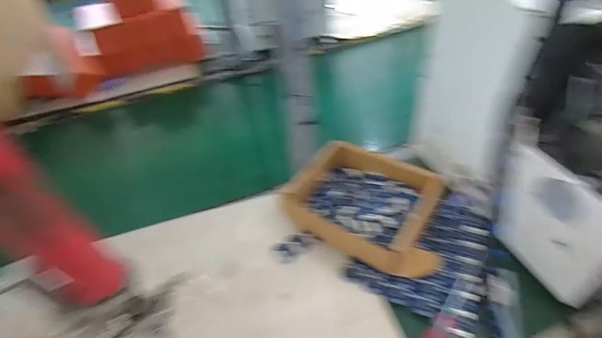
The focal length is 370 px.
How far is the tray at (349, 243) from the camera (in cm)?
50.6
